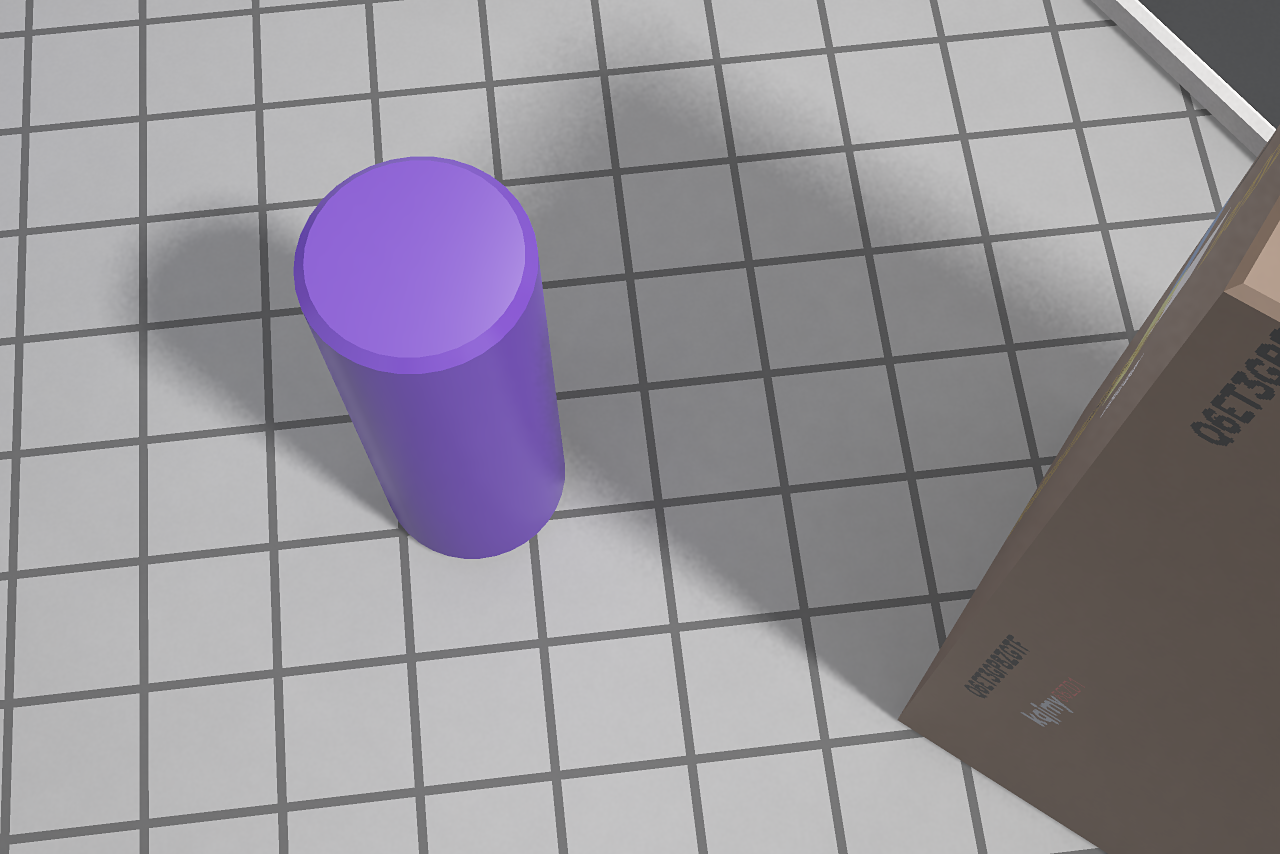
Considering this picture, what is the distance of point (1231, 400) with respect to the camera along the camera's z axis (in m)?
0.12

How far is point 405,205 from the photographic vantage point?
0.19 m

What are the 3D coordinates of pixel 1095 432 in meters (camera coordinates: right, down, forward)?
(0.049, 0.001, 0.173)

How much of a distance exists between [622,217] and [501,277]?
0.09 metres

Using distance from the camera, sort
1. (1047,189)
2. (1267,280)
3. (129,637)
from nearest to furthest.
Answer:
(1267,280), (129,637), (1047,189)

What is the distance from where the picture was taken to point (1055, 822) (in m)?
0.24

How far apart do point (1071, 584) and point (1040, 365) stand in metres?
0.11

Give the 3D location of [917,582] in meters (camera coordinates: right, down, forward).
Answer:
(0.045, 0.025, 0.257)

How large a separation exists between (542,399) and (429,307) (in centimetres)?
3.4

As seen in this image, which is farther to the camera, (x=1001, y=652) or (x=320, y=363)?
(x=320, y=363)

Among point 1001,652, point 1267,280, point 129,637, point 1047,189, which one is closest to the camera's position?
point 1267,280

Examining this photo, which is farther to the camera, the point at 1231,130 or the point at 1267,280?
the point at 1231,130

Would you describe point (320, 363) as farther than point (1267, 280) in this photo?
Yes

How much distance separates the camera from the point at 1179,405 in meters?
0.12

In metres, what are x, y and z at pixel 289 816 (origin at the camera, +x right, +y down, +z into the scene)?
(-0.053, 0.059, 0.243)

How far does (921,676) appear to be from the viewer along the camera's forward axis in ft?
0.82

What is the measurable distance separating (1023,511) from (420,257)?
11.6cm

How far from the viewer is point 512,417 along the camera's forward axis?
21.1 cm

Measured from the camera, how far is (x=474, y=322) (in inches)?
7.40

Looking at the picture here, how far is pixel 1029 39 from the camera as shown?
11.61 inches

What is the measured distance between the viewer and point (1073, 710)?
7.74 inches

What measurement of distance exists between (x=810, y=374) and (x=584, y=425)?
3.9 cm

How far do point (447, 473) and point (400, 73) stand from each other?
4.08 inches
